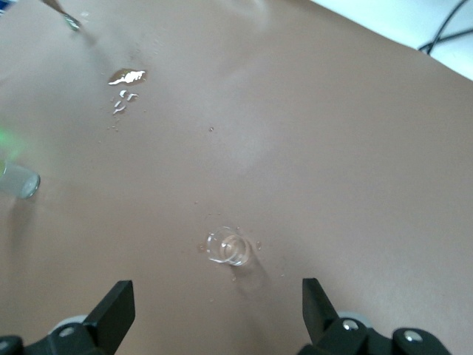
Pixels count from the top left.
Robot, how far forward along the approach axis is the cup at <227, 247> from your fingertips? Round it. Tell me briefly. Approx. 29 centimetres.
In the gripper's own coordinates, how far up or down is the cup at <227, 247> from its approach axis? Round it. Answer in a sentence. The gripper should go 9 centimetres down.
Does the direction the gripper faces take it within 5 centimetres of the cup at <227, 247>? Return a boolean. false
